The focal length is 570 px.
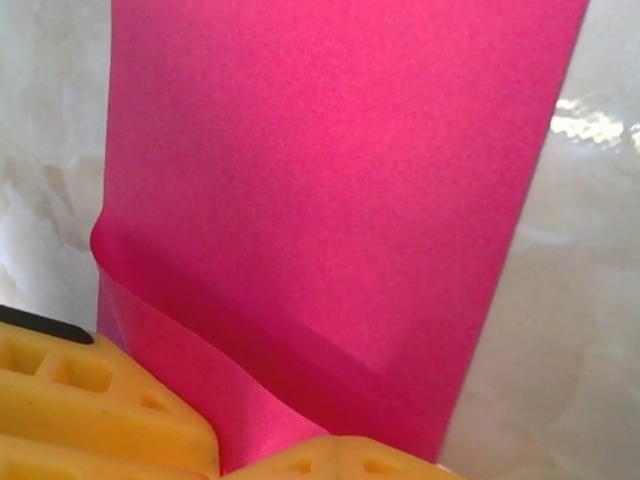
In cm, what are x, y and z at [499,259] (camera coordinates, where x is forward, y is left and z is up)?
(8.3, -2.7, -0.3)

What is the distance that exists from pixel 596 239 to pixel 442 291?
24 millimetres

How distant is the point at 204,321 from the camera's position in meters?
0.122

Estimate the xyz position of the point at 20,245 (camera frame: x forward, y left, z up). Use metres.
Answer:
(0.164, 0.086, -0.001)

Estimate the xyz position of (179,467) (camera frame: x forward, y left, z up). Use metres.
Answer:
(0.107, 0.027, -0.043)

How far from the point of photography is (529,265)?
81 mm

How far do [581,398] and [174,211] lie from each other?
0.282 ft

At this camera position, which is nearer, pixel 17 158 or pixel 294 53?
pixel 294 53

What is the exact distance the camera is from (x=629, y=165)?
2.79 inches

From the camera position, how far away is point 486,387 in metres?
0.088

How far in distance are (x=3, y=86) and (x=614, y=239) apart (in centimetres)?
15.2

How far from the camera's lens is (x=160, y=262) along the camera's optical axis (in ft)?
0.418

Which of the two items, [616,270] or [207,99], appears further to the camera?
[207,99]

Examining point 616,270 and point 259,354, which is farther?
point 259,354

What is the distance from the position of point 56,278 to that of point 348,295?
9.5 centimetres

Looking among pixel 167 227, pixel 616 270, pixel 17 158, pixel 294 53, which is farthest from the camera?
pixel 17 158

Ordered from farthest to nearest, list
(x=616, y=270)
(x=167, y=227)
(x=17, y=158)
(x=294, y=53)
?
(x=17, y=158)
(x=167, y=227)
(x=294, y=53)
(x=616, y=270)

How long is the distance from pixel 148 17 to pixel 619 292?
0.329 feet

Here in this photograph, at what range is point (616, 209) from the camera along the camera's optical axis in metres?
0.073

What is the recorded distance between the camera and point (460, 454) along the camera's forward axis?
93mm

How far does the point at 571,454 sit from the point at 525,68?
0.057 m

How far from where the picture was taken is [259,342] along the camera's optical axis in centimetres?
11.4

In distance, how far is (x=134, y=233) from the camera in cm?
13.2
